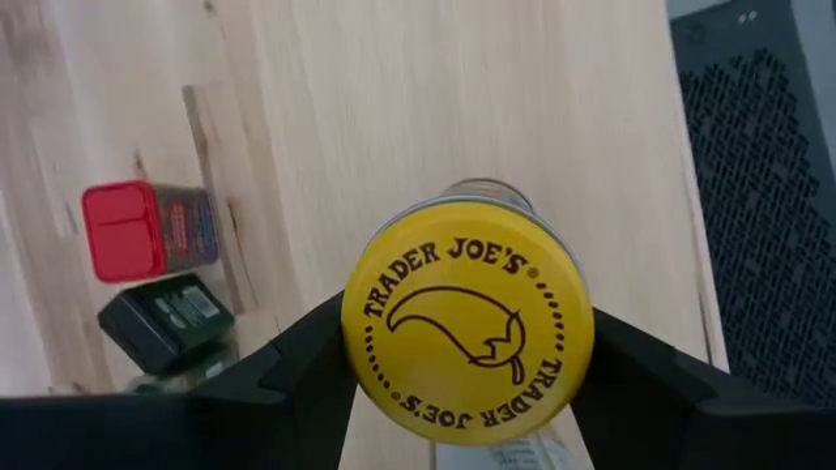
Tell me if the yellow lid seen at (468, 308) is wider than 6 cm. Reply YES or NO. NO
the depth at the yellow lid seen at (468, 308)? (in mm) 77
